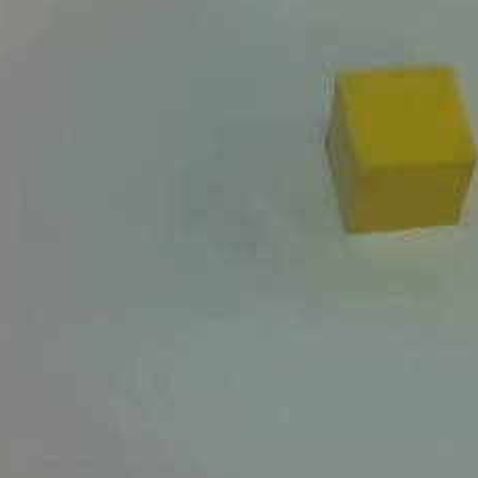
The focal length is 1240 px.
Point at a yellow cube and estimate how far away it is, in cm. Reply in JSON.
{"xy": [401, 146], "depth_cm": 38.8}
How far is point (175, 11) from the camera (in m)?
0.47
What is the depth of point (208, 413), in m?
0.37
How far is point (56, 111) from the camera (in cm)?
43.8
